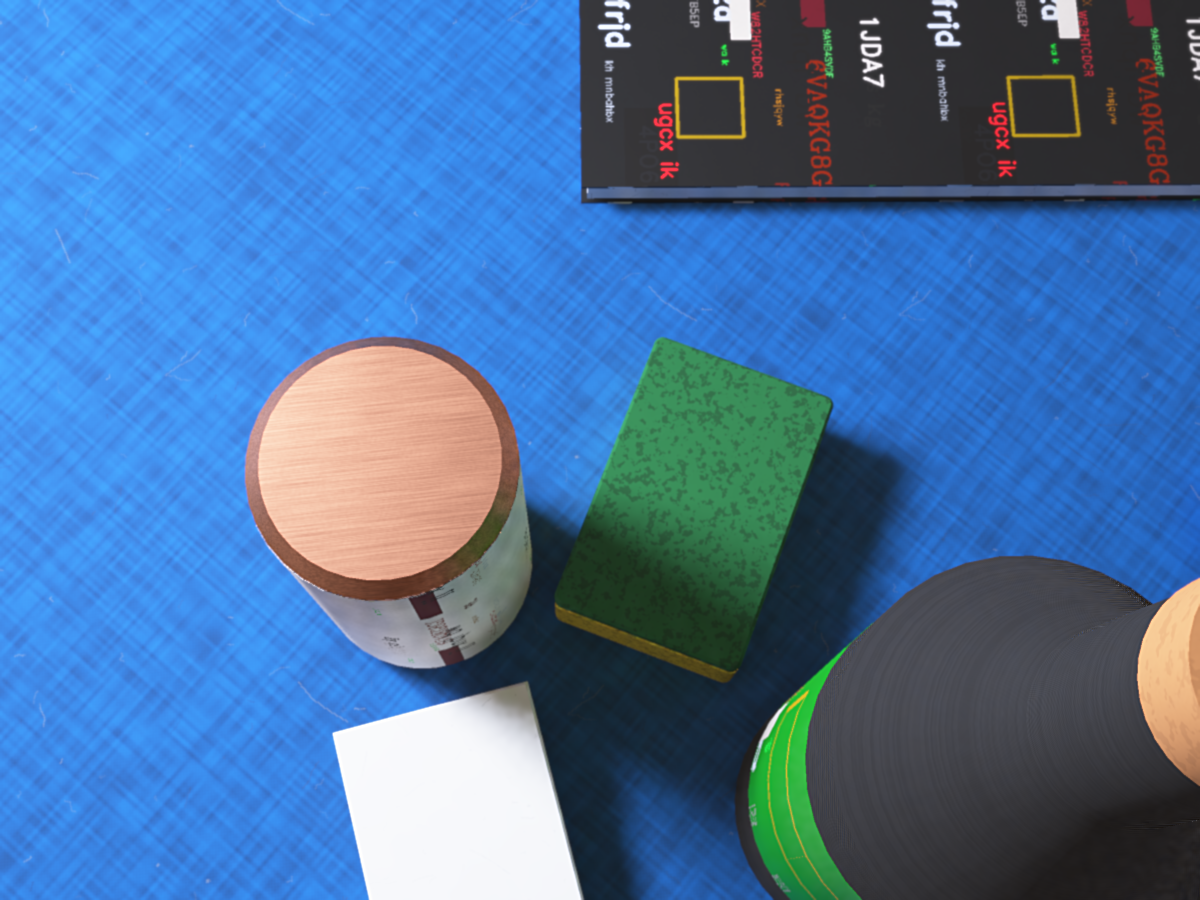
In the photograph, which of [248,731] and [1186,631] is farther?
[248,731]

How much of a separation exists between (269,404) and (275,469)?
0.057 ft

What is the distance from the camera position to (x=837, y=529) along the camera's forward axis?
494 mm

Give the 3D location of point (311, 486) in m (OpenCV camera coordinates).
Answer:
(-0.068, 0.009, 0.369)

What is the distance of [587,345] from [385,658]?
122mm

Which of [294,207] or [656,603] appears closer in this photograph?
[656,603]

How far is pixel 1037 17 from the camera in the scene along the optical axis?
53.1 centimetres

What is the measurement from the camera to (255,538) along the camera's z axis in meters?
0.490

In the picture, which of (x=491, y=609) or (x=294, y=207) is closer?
(x=491, y=609)

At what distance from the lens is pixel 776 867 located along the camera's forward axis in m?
0.407

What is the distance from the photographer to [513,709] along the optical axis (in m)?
0.451

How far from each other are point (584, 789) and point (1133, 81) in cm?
29.8

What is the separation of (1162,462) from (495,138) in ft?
0.803

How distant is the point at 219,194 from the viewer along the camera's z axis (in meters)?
0.522

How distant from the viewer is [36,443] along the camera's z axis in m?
0.497

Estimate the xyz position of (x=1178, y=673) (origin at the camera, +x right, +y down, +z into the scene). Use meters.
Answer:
(0.068, 0.026, 0.184)

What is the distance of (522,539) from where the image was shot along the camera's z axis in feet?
1.380

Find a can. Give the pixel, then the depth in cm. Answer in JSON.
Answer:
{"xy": [395, 498], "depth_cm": 36.9}
